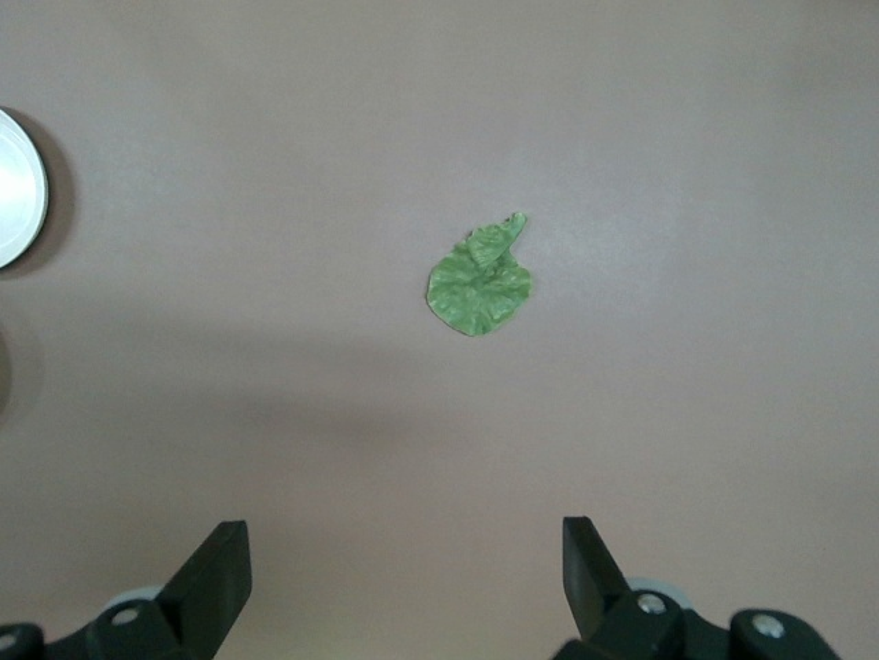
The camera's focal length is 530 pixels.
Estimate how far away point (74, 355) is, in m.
0.621
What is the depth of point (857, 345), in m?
0.598
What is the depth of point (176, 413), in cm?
62.5
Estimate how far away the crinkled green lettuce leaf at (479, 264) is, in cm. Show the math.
Physical size ≈ 9.8 cm
Endpoints: (458, 243), (519, 304)
Size in pixels = √((519 − 458)² + (304 − 243)²) = 86 px
Depth = focal length × physical size / size in pixels = 530 × 9.8 / 86 = 60.4 cm
